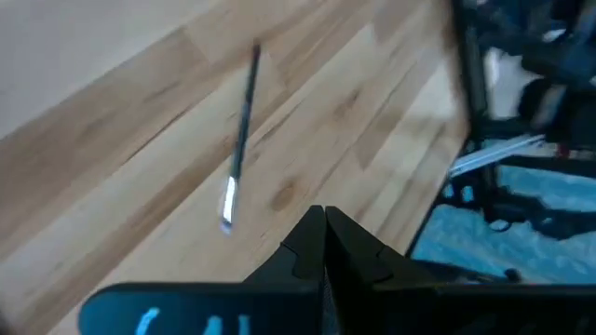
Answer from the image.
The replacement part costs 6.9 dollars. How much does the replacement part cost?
The replacement part costs 6.9 dollars.
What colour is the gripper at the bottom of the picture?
Black, with light blue marks
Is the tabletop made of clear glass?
No, it looks like wood.
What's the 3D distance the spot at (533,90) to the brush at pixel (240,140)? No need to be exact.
10 inches
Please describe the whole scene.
A thin, dark stick-like item with a shiny silver part near one end lies on a wood-grain table. A dark gripper reaches in from the bottom edge, and blurry black equipment stands beside a light blue area on the right.
